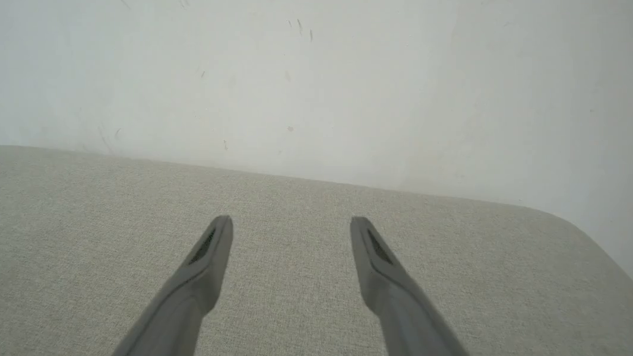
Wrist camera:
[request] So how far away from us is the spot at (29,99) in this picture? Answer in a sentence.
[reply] Measured from the camera, the spot at (29,99) is 54.3 centimetres away.
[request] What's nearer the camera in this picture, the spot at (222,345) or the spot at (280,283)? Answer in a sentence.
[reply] Checking the spot at (222,345) against the spot at (280,283), the one with less depth is the spot at (222,345).
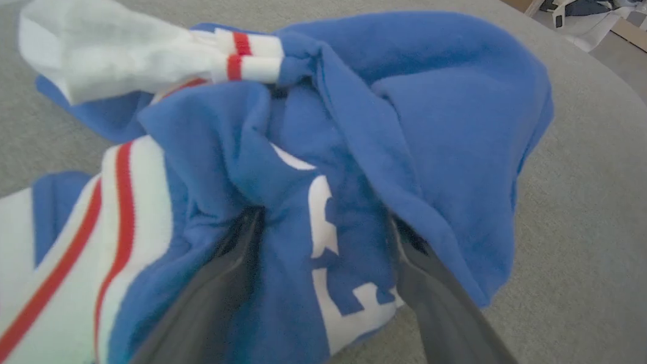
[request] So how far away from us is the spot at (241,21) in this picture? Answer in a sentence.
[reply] Measured from the camera, the spot at (241,21) is 23.9 centimetres away.
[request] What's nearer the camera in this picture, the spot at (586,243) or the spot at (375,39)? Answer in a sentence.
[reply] Checking the spot at (586,243) against the spot at (375,39), the one with less depth is the spot at (375,39).
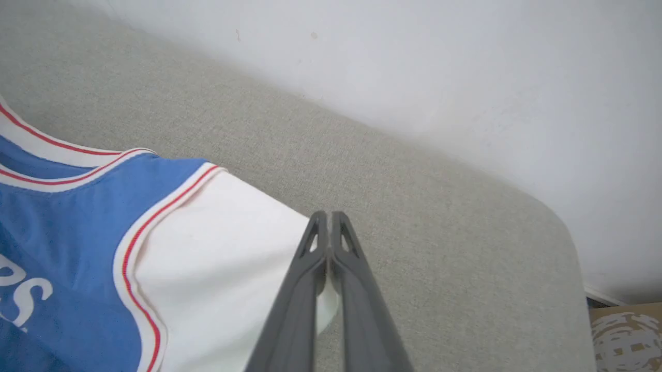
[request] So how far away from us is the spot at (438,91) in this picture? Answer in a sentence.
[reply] Measured from the camera, the spot at (438,91) is 37.1 centimetres away.
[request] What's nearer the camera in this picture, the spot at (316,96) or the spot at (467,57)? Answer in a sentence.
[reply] Checking the spot at (316,96) against the spot at (467,57), the one with less depth is the spot at (467,57).
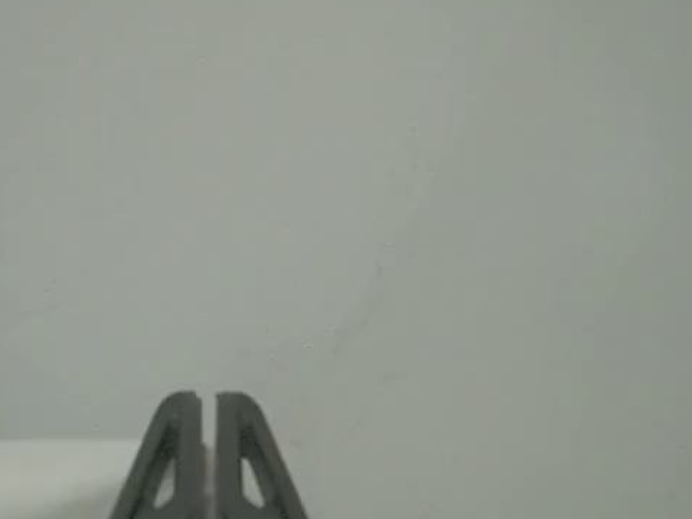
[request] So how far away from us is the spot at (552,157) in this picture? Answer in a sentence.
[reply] Measured from the camera, the spot at (552,157) is 34.2 centimetres away.
